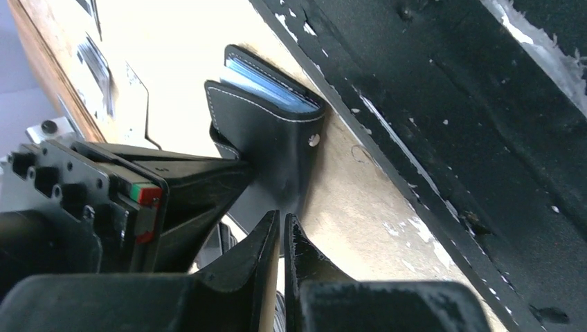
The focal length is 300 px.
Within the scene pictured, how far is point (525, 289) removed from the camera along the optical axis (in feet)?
0.35

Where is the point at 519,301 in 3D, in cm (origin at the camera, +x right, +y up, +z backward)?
(8.3, -5.0, -11.0)

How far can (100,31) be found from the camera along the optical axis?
0.30 m

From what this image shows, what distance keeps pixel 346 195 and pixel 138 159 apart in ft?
0.34

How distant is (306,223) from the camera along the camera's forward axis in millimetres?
191

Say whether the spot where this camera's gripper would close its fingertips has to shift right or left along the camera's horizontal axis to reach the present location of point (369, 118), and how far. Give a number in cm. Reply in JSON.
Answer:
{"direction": "right", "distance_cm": 3.7}

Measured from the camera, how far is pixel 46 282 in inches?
1.29

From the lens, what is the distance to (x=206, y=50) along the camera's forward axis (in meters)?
0.19

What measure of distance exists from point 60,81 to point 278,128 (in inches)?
21.60

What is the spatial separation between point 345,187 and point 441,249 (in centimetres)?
5.2

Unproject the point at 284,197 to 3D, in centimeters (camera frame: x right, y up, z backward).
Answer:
(-0.8, -1.7, -17.8)

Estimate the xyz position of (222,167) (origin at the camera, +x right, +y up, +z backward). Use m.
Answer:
(-0.041, 0.000, -0.160)

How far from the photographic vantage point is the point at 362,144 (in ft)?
0.44

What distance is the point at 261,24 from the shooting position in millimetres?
147

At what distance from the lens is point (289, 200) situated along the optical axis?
175mm

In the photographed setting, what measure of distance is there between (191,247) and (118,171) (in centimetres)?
6.0

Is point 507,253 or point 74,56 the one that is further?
point 74,56

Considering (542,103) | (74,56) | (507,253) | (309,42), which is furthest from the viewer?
(74,56)

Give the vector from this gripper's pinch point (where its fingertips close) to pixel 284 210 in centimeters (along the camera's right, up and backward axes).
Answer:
(-0.1, -0.2, -3.6)

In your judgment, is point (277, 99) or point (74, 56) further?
point (74, 56)

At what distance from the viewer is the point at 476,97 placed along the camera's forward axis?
9.2 cm

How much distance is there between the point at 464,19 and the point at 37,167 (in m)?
0.16

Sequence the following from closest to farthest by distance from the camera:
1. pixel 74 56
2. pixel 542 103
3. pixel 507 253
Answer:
1. pixel 542 103
2. pixel 507 253
3. pixel 74 56

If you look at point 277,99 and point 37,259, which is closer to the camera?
point 37,259

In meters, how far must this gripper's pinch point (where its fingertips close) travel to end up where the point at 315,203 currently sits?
0.03

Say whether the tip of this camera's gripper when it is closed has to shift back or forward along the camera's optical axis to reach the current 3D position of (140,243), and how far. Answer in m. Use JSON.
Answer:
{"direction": "back", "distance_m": 0.044}

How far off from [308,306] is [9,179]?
15.1cm
